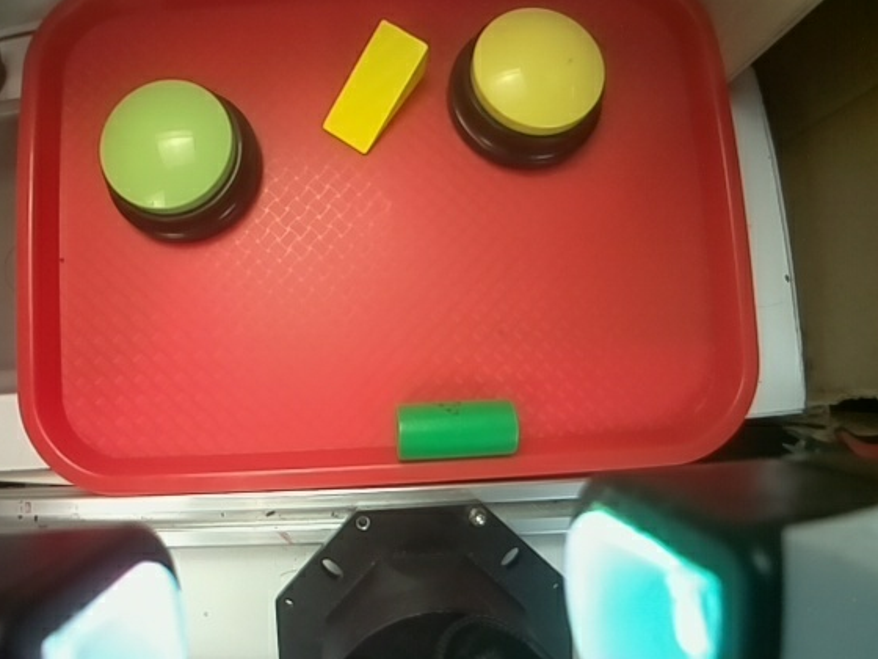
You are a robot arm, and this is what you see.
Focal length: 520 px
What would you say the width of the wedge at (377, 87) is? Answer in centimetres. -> It's about 3.3 cm across.
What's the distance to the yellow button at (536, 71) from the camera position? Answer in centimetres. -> Somewhere near 25.6 cm.
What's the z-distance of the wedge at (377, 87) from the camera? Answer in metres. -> 0.279 m from the camera.
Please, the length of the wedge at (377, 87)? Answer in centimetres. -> I'd put the wedge at (377, 87) at 6.7 cm.
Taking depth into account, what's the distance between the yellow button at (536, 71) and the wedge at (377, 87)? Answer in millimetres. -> Around 85 mm, point to point.
